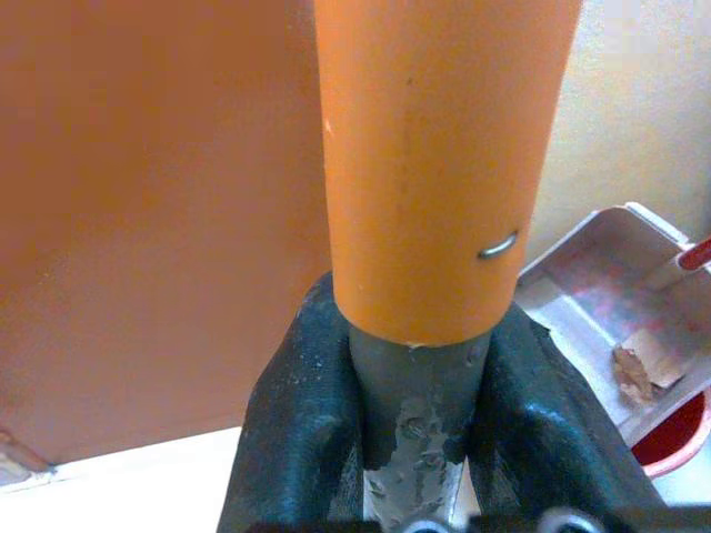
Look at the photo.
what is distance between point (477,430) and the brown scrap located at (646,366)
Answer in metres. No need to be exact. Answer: 0.65 m.
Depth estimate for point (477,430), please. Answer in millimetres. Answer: 72 mm.
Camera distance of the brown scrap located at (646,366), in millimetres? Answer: 597 mm.
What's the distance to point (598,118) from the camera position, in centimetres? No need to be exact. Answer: 63 cm.
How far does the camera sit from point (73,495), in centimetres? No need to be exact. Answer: 89 cm.
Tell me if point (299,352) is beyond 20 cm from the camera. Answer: No.
